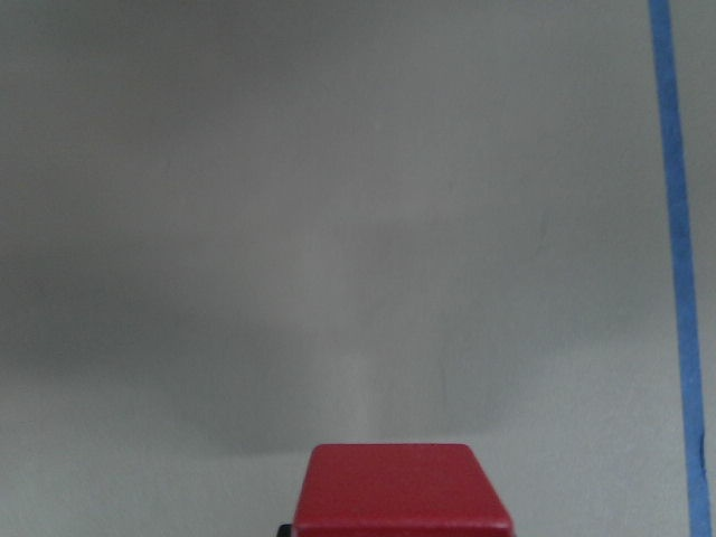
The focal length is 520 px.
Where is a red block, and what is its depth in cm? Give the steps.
Location: (364, 489)
Edges: (302, 490), (493, 490)
Span in pixels = 493 - 302 = 191 px
True span: about 4.7 cm
Depth = focal length * true span / span in pixels = 520 * 4.7 / 191 = 12.8 cm
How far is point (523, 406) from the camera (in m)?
0.235
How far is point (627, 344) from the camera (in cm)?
23.8
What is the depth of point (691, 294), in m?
0.240
